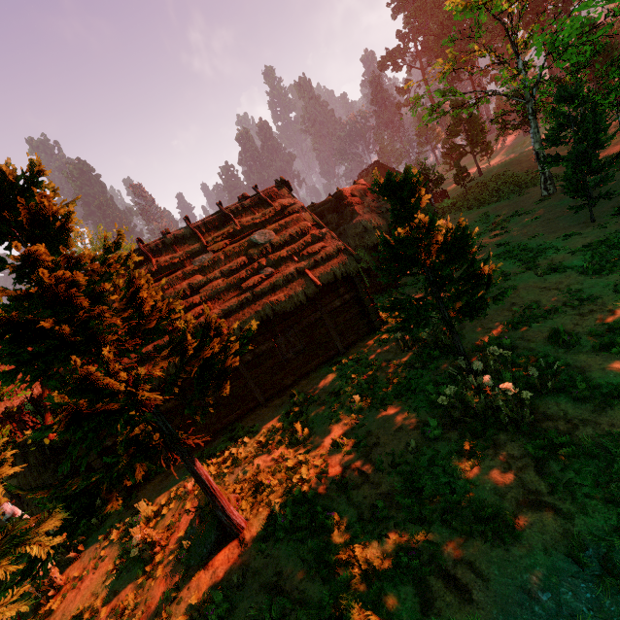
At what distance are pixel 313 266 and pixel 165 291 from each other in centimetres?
609

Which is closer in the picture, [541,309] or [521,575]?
[521,575]

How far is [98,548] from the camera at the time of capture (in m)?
9.48

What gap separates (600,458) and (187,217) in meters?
15.7

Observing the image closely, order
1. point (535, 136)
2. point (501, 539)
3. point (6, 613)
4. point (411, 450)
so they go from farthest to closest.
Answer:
1. point (535, 136)
2. point (411, 450)
3. point (501, 539)
4. point (6, 613)

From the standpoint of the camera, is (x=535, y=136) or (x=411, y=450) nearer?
(x=411, y=450)

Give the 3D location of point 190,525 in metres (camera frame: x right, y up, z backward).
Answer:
(-3.15, -5.70, -8.22)

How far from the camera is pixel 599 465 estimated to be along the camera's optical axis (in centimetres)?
542

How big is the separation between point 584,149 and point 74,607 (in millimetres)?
25296

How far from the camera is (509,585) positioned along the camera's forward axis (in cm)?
453

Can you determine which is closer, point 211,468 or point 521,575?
point 521,575

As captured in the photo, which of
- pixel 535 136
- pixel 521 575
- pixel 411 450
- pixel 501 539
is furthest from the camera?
pixel 535 136

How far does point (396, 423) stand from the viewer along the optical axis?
28.5 ft

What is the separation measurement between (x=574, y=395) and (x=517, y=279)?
7.62 metres

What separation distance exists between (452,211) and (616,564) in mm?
29343

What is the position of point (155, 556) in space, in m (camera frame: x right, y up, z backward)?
(-3.90, -6.24, -7.87)

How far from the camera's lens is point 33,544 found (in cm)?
309

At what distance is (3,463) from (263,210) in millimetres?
13059

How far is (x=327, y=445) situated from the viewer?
358 inches

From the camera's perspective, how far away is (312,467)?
27.5 feet

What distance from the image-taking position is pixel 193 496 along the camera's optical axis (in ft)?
30.6

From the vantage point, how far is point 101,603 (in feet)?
24.8

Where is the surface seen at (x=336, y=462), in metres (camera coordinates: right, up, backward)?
(0.72, -4.09, -8.35)
